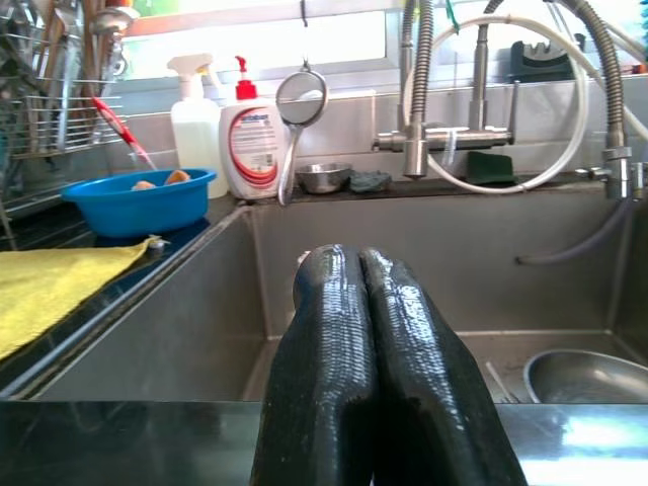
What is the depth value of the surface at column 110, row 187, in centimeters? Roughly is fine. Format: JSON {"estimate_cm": 50}
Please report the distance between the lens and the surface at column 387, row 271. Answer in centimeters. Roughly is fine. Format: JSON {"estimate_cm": 8}
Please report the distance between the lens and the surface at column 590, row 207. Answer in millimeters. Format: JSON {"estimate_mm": 535}
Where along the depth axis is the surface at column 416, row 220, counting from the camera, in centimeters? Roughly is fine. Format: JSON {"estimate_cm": 57}
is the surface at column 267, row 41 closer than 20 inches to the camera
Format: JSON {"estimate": false}
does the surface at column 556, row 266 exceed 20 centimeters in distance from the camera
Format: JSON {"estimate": true}
